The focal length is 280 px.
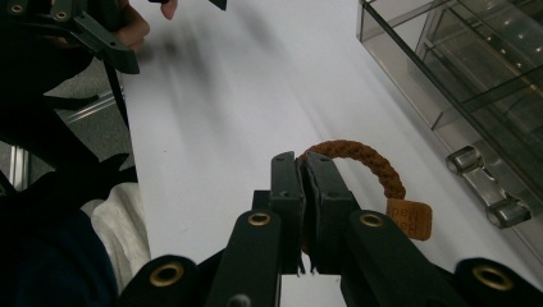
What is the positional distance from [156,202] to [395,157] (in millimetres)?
199

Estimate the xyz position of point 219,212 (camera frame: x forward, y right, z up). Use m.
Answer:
(0.223, -0.041, -0.048)

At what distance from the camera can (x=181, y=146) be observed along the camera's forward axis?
10.21 inches

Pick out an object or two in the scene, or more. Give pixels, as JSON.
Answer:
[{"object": "braided brown ring", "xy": [365, 163]}]

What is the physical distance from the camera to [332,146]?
3.69 inches

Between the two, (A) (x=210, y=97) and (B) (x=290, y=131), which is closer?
(B) (x=290, y=131)

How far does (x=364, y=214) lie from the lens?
0.230 ft

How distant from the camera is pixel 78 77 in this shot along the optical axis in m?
1.358

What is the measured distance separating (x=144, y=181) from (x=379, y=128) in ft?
0.686

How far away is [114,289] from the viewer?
0.314m

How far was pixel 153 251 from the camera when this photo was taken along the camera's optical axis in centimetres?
22.1

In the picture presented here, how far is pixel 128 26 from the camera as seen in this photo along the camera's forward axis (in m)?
0.266

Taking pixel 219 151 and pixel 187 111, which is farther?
pixel 187 111

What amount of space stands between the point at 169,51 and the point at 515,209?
0.330 metres

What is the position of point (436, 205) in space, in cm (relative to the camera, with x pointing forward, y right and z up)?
(19.3, 11.5, -3.6)

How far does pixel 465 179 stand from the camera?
0.389ft

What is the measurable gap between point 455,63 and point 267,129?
0.486 ft

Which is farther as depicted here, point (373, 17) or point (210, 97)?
point (210, 97)
